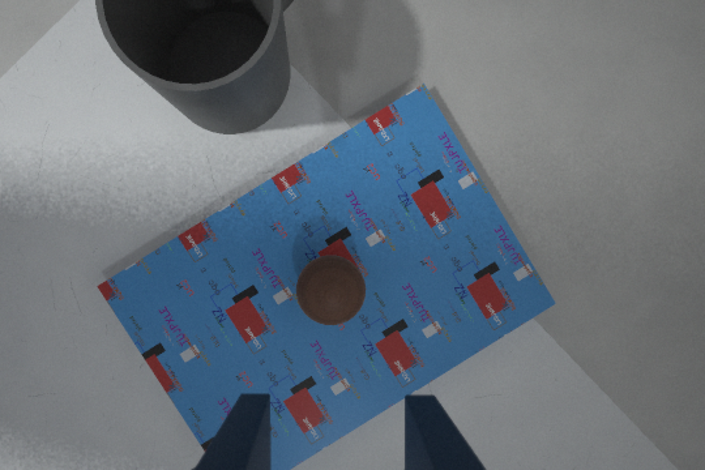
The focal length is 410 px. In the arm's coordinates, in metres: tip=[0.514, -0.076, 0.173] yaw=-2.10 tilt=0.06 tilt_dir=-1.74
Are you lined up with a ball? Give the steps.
Ball: at (330, 290)
Going straight down, the gripper lands at: (322, 320)
Gap right in the picture: about 0.003 m
Gap up in the picture: about 0.025 m
Picture right, in the arm's axes = (cos(yaw), sin(yaw)) = (cos(-2.10), sin(-2.10)) = (-0.505, -0.863)
Picture up, in the arm's axes = (-sin(yaw), cos(yaw)) = (0.863, -0.505)
Move = gap right * picture right + gap up * picture up = 0.003 * (-0.505, -0.863) + 0.025 * (0.863, -0.505) = (0.020, -0.015) m
Target = tip + move = (0.514, -0.076) + (0.020, -0.015) = (0.534, -0.091) m
Length of the move = sqrt(0.020^2 + (-0.015)^2) = 0.025 m
Lined up (within 0.02 m)? 0.025 >= 0.02, so no
